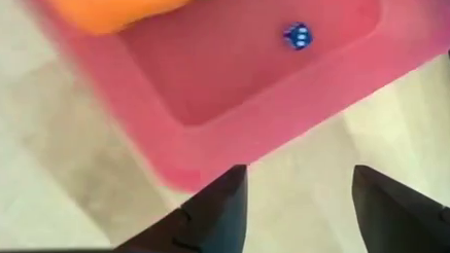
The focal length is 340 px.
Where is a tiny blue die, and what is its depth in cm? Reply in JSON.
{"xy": [296, 37], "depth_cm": 22.2}
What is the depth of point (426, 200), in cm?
8.0
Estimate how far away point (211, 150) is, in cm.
21.0
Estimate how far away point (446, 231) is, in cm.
6.4
